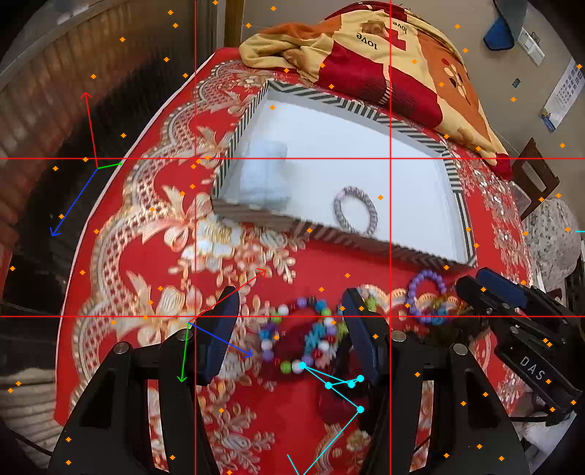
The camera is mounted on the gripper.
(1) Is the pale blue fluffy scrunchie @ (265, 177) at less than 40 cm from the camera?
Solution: yes
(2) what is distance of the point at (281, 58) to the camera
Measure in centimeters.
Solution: 35.1
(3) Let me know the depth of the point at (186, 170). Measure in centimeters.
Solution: 23.7
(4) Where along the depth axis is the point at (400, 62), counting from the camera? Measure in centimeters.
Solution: 34.2
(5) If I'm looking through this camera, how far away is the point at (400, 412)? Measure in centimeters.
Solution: 4.3
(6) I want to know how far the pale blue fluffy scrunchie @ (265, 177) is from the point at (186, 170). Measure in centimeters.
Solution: 10.7
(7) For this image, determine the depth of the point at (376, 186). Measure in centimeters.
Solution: 27.5
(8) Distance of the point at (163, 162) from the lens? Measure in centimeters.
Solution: 23.6
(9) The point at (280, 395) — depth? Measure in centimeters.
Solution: 16.9
